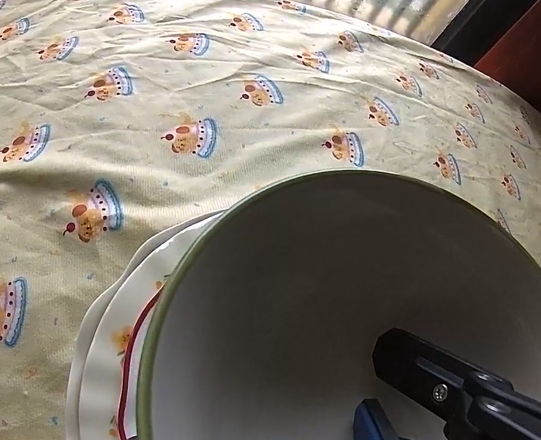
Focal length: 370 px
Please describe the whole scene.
A large round dish with a greenish rim sits on top of other pale dishes, one of which has a red edge line. They rest on a wrinkled, pale yellow cloth printed with small cartoon figures and blue shapes. Dark gripper parts, one with a visible screw, reach in from the lower right.
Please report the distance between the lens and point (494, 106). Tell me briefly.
Roughly 45 cm.
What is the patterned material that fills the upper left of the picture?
A pale yellow printed cloth
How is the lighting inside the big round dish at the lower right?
Dim and shadowed
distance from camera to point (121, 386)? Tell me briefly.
The depth is 12 cm.
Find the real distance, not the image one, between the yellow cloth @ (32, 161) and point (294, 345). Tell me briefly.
Somewhere around 20 cm.
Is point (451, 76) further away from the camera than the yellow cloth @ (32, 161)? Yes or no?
Yes
